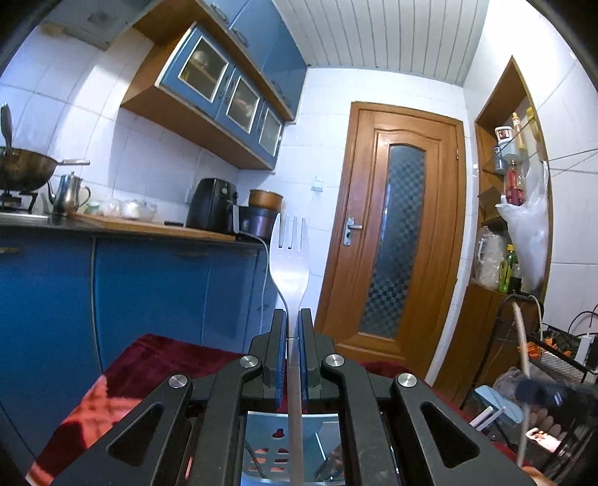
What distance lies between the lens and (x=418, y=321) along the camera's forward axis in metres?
1.289

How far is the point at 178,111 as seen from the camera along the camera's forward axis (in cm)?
77.9

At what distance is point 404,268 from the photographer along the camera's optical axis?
1333 mm

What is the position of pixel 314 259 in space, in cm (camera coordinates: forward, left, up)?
(151.4, -13.4, -2.2)

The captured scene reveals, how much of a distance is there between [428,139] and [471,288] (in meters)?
1.021

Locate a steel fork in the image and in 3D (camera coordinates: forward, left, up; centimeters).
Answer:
(291, 258), at (14.4, 0.2, -0.2)

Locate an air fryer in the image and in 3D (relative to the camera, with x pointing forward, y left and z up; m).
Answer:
(213, 206), at (1.070, 0.398, 0.245)

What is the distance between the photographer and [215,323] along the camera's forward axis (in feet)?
3.049

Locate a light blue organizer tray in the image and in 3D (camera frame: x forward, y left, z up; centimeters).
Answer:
(258, 422), at (13.6, 2.6, -12.2)

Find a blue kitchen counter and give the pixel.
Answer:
[149, 274]

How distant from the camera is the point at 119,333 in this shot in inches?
18.72

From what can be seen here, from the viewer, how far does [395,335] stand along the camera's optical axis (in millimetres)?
1342

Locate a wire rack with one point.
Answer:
[557, 348]

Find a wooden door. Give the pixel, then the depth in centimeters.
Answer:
(396, 232), 134.9 centimeters

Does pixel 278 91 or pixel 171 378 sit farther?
pixel 278 91

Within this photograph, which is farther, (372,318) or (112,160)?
(372,318)

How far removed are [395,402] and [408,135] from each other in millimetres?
1701

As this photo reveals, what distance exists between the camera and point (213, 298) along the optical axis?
0.894m

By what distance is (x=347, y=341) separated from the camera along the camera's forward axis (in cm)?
143.2

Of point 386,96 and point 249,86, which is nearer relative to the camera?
point 249,86

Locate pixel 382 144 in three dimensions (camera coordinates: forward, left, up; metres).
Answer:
(1.361, -0.603, 0.763)

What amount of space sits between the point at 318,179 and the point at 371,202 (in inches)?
15.42

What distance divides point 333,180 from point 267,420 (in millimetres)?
1503
